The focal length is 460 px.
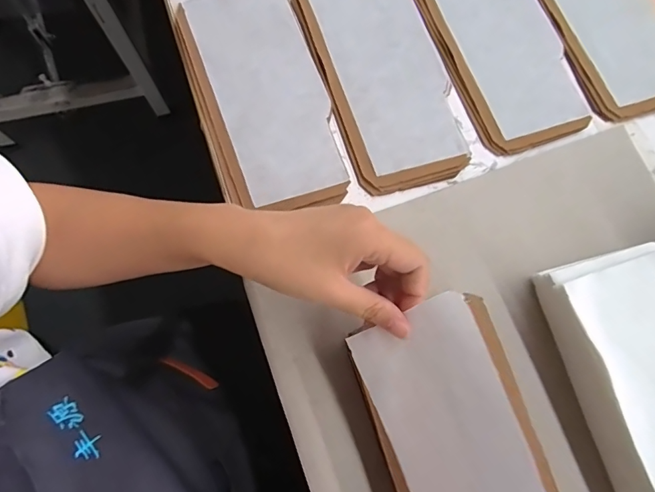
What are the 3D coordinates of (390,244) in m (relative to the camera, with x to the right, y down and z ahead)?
(0.039, -0.001, 0.281)

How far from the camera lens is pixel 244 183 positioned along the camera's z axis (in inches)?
15.32

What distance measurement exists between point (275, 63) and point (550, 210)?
281 mm

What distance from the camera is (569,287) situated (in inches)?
12.98

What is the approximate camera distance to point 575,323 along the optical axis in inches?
12.91

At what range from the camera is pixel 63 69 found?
1.110m

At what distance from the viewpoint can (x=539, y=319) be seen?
0.382m

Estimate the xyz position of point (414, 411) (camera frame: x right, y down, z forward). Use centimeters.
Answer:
(5.4, 10.3, 28.7)

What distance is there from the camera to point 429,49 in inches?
16.85

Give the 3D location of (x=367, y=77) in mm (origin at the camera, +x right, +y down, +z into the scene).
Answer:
(37, -153, 418)

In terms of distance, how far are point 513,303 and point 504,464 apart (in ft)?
0.558

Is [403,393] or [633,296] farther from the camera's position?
[633,296]

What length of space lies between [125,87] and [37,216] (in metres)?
0.871

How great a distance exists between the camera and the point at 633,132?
1.360 feet

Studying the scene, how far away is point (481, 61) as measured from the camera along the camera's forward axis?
0.428 metres

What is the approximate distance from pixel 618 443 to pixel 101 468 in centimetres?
32.7

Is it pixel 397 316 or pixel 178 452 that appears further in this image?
pixel 178 452

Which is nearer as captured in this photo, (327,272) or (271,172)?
(327,272)

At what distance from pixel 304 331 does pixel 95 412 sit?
15.1 centimetres

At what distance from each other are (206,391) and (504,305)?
0.288 metres

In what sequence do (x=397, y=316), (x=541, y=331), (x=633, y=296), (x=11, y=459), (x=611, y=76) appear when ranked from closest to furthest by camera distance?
(x=11, y=459) → (x=397, y=316) → (x=633, y=296) → (x=541, y=331) → (x=611, y=76)

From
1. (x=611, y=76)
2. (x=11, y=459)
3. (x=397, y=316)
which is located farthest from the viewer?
(x=611, y=76)

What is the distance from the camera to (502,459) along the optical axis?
0.251 metres
